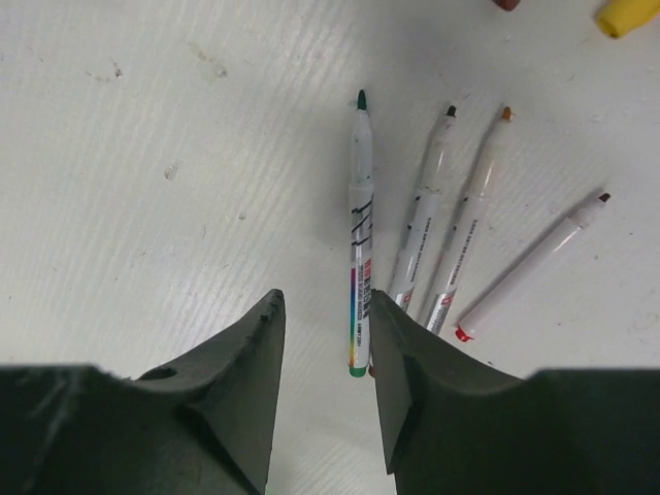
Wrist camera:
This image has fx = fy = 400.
the pen @ (534, 265) depth (meters): 0.170
the yellow cap forward distance from tips along the gripper's pointing direction (meters): 0.056
the pen @ (534, 265) horizontal side vs hand: right
